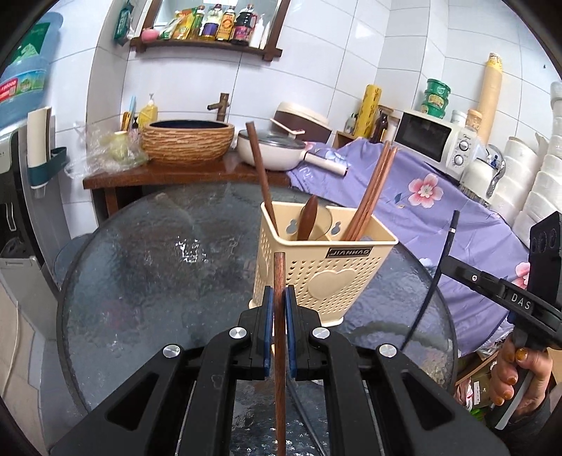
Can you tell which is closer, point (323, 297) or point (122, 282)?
point (323, 297)

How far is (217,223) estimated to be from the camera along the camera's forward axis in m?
0.453

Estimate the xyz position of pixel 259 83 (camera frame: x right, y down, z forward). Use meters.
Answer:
(-0.112, -0.806, 0.926)

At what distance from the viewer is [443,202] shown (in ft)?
2.173

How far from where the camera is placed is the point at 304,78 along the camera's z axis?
0.975 meters

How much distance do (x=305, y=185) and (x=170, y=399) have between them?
831mm

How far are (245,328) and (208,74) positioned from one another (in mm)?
1162

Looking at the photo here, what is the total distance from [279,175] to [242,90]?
56.3 cm

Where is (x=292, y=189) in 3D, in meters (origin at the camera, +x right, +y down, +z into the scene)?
(0.039, -0.157, 0.718)

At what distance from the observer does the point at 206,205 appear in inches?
19.98

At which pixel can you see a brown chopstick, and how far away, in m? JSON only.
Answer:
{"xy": [279, 277], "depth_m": 0.125}

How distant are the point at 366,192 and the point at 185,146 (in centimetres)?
62.2

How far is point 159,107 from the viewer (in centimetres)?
81.0

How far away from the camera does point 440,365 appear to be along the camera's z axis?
0.237 meters

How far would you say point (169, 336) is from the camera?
0.727 feet

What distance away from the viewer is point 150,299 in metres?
0.258

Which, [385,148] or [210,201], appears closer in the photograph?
[385,148]

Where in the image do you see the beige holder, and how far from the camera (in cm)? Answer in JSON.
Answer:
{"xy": [337, 277], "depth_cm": 21.5}

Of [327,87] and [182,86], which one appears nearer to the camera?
[182,86]

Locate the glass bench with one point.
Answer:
(141, 281)
